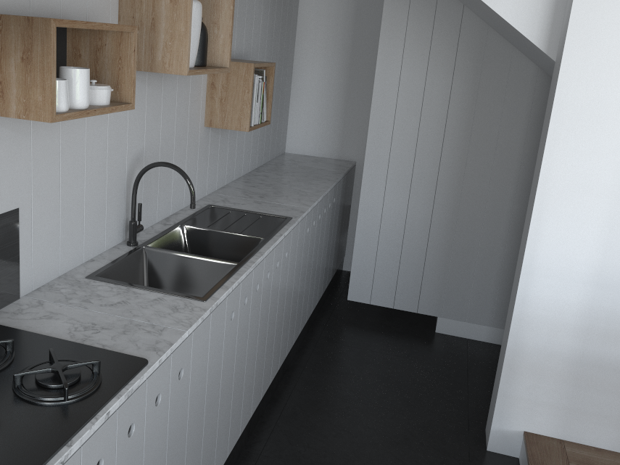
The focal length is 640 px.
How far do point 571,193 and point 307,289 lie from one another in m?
1.60

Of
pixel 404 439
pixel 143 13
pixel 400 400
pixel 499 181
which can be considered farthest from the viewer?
pixel 499 181

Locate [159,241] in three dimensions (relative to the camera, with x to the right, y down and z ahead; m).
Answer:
(-0.64, 0.04, 2.70)

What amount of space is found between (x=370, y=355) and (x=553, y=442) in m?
1.17

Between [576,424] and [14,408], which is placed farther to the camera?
[576,424]

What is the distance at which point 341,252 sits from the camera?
491 cm

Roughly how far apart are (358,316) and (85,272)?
7.98 ft

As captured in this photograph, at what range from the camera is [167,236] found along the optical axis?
2.78m

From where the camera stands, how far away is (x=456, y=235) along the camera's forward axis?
4061 mm

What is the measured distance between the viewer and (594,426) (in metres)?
2.93

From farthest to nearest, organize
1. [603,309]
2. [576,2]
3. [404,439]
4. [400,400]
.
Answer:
[400,400] > [404,439] > [603,309] > [576,2]

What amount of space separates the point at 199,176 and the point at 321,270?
1169 mm

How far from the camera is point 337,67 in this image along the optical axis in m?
4.80

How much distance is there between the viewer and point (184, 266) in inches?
99.4

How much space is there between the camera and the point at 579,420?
2.93m

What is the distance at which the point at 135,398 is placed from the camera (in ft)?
5.26

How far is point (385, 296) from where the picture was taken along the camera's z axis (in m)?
4.27

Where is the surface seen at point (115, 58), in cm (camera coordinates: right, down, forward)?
(-62, -55, 196)

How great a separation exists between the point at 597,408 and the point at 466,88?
1874 mm

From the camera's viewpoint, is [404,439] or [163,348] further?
[404,439]

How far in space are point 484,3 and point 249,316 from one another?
1651 millimetres

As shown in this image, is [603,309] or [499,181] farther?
[499,181]

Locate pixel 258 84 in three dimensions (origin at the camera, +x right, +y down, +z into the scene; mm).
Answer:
(-273, -779, 3331)
